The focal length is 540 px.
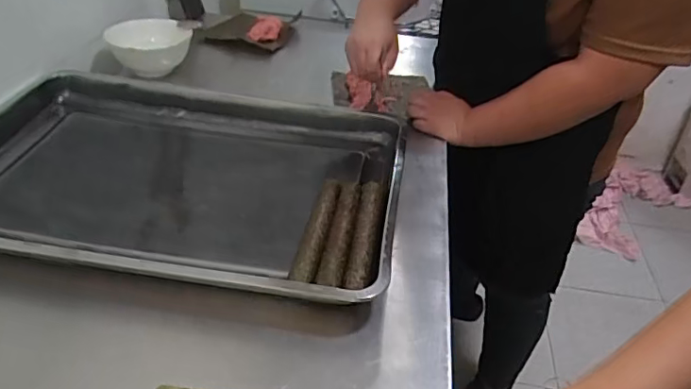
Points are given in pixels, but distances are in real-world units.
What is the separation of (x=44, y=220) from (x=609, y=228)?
1820mm

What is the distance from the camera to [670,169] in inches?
82.08

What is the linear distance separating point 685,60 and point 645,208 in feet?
5.01

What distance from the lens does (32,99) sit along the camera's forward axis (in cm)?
84.4

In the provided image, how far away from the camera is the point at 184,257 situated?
2.017ft

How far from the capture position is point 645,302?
1.69 metres

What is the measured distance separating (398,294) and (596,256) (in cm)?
146.0

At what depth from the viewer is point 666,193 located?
6.803 feet

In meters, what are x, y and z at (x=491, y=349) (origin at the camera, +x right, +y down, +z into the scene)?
(0.333, 0.354, 1.220)

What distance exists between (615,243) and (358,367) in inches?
64.72

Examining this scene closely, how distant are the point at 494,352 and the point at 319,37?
81.6 cm

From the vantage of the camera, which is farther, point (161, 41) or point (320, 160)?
point (161, 41)

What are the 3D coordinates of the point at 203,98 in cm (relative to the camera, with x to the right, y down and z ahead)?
(-23.1, -15.6, 86.9)

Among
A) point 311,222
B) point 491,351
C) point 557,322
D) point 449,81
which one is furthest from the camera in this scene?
point 557,322

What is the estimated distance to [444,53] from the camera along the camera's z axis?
854 millimetres

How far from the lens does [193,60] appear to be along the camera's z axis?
1.09 meters

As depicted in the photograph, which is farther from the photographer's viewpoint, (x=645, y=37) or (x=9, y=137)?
(x=9, y=137)

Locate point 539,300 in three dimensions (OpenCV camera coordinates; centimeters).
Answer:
(40.9, 22.4, 112.8)

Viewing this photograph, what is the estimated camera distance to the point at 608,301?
170.7cm

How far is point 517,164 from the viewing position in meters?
0.90

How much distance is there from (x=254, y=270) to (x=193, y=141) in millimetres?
304

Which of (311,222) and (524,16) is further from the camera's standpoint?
(524,16)

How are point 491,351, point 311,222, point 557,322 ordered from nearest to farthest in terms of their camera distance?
point 311,222, point 491,351, point 557,322
